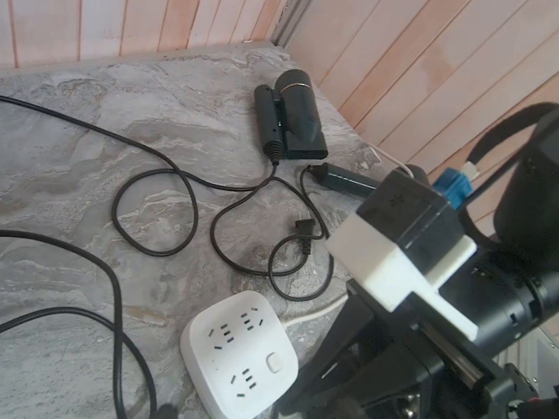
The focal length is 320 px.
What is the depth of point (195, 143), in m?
0.44
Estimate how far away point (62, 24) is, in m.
0.38
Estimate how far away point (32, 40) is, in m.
0.36
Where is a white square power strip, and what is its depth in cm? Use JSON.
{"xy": [235, 346], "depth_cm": 29.3}
